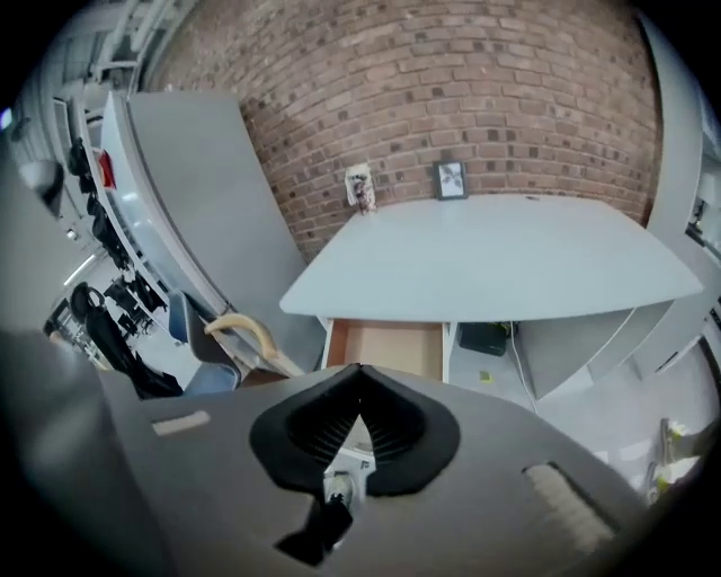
**Question:** which of the point at x=470, y=210 and the point at x=304, y=192 does the camera see from farther away
**Answer:** The point at x=304, y=192, I'd say.

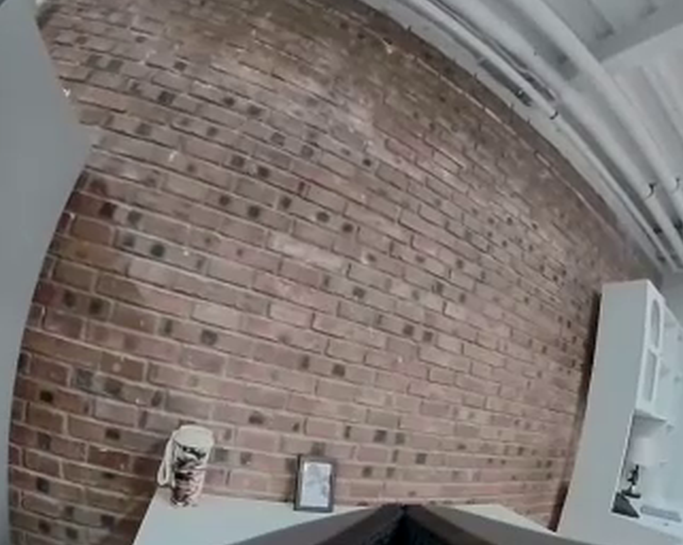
**Question:** which of the point at x=309, y=322 and the point at x=479, y=139 does the camera see from farther away
**Answer:** The point at x=479, y=139, I'd say.

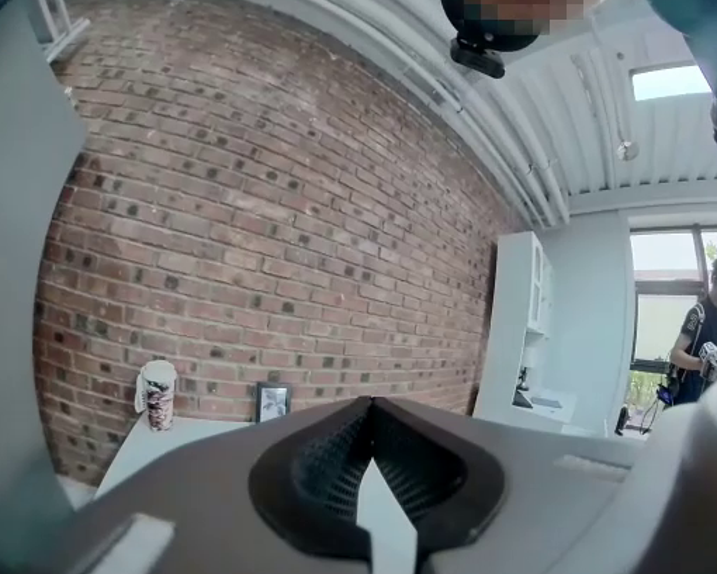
**Question:** which of the point at x=208, y=268 and the point at x=402, y=335 does the camera see from farther away
**Answer:** The point at x=402, y=335, I'd say.

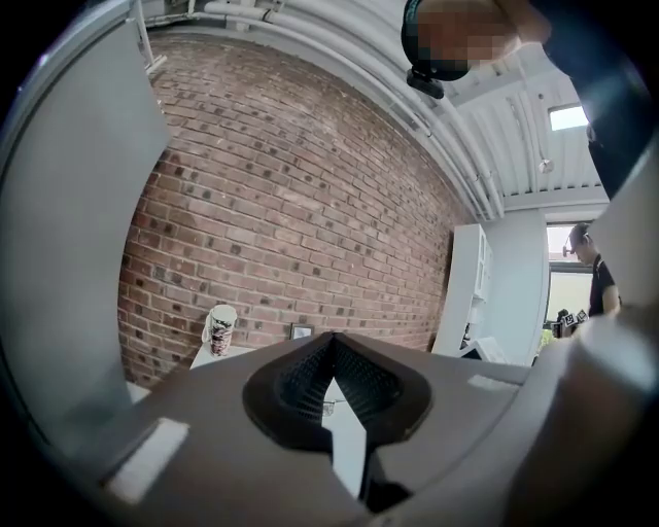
**Question:** which of the point at x=455, y=342 and the point at x=204, y=223 does the camera see from farther away
**Answer:** The point at x=455, y=342, I'd say.

